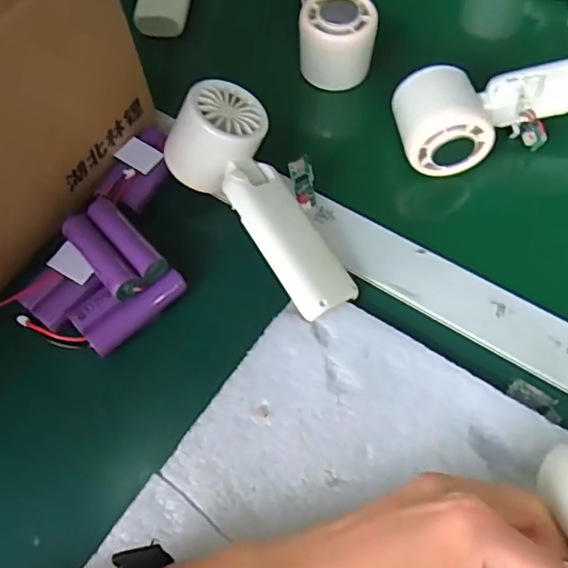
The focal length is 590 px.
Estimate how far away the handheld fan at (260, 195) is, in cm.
37.3
